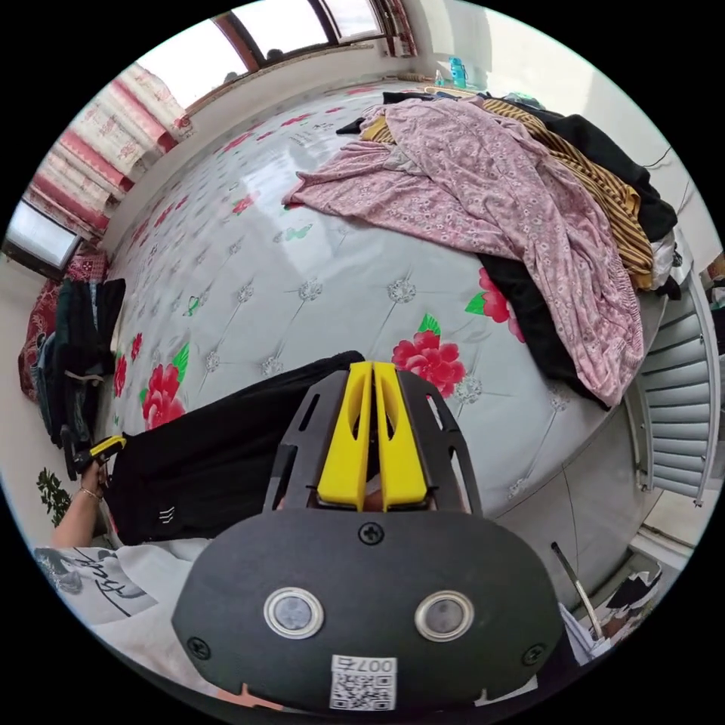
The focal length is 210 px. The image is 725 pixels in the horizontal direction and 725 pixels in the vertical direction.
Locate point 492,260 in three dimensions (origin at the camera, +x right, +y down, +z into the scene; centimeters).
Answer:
(15.8, -13.3, 21.2)

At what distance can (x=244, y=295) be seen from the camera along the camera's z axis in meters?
0.28

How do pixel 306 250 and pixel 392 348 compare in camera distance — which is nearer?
pixel 392 348

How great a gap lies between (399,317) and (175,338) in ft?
1.31

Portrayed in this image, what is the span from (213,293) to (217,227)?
8.17 inches

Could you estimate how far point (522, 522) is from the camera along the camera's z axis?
0.17 metres

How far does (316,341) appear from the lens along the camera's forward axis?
240 mm

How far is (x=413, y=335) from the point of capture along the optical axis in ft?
0.73

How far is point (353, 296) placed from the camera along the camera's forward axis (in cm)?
24.2

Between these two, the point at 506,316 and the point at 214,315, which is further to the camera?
the point at 214,315

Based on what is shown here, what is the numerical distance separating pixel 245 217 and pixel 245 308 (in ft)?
0.80

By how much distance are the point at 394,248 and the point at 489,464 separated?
10.81 inches

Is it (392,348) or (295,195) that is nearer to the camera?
(392,348)

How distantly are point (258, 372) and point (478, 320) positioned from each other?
26.8 cm

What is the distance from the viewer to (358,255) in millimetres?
253

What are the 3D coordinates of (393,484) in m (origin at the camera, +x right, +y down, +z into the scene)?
(0.009, 0.037, 0.061)

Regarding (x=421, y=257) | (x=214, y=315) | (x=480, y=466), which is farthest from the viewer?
(x=214, y=315)

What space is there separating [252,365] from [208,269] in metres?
0.26

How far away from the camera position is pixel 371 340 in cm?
22.9

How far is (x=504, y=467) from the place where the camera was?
17.7cm

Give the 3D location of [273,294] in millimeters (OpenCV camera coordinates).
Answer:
(-126, -104, 266)

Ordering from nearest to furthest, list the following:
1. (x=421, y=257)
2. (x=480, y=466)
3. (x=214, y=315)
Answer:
(x=480, y=466) → (x=421, y=257) → (x=214, y=315)

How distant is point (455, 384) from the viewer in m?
0.20
